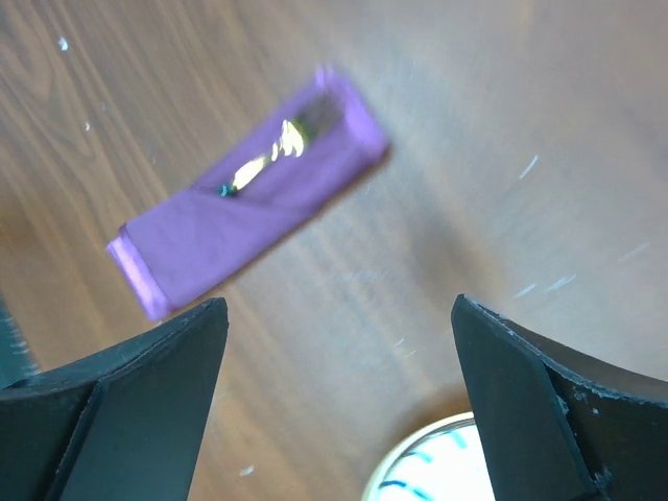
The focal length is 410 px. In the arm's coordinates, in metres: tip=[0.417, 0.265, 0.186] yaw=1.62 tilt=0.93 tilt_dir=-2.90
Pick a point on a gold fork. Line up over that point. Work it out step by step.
Gold fork: pixel (320, 114)
Going straight down, the gripper lands at: (396, 287)
Error right in the picture ≈ -0.051 m
Error up in the picture ≈ 0.128 m
Picture right, in the arm's axes = (cos(yaw), sin(yaw)) = (cos(1.62), sin(1.62)) = (-0.049, 0.999)
Picture up, in the arm's axes = (-sin(yaw), cos(yaw)) = (-0.999, -0.049)
Move = error right × picture right + error up × picture up = -0.051 × (-0.049, 0.999) + 0.128 × (-0.999, -0.049) = (-0.125, -0.057) m
Goal = tip + move = (0.417, 0.265) + (-0.125, -0.057) = (0.292, 0.208) m
Length of the move = √((-0.125)² + (-0.057)²) = 0.137 m
Lined up already (within 0.02 m)? 0.137 ≥ 0.02, so no
